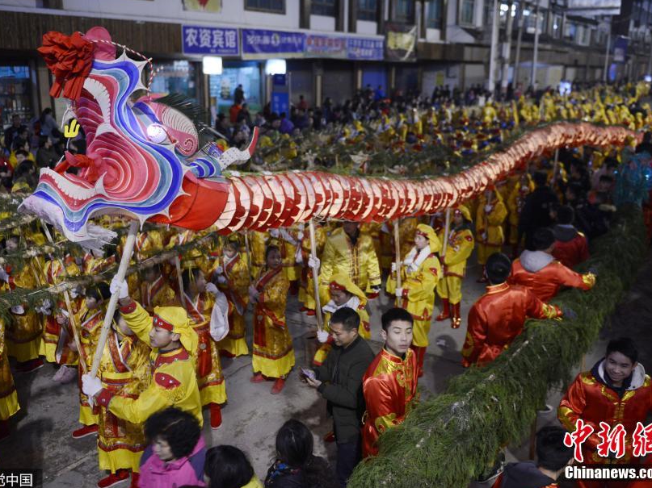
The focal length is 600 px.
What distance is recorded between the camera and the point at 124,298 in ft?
12.9

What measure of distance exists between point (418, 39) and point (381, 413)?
26.5 m

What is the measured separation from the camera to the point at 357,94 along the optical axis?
22.7 meters

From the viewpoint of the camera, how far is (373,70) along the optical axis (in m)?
26.6

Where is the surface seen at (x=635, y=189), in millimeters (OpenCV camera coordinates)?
(4816, -856, 9271)

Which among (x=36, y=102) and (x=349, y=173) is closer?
(x=349, y=173)

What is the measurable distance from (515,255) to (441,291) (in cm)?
314

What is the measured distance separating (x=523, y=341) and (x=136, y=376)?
9.39 ft

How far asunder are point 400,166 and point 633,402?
4.49 m

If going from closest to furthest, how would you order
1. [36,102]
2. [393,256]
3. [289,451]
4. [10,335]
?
1. [289,451]
2. [10,335]
3. [393,256]
4. [36,102]

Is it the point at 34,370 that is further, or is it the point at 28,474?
the point at 34,370

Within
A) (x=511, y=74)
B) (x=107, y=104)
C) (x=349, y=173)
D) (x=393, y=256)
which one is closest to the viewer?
(x=107, y=104)

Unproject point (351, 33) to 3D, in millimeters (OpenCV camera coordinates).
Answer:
(989, -8073, 22818)

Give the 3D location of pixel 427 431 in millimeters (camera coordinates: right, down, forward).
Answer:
(567, 1048, 3323)

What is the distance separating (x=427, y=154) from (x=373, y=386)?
5.76 metres

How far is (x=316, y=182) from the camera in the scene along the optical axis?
4.54 m

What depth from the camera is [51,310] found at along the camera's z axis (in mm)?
5436

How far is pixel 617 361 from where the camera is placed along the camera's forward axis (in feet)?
11.7

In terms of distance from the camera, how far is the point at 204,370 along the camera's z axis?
17.1ft

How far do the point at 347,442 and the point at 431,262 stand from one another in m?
2.59

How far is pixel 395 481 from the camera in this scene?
9.84ft

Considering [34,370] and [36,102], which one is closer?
[34,370]

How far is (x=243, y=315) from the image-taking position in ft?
21.7
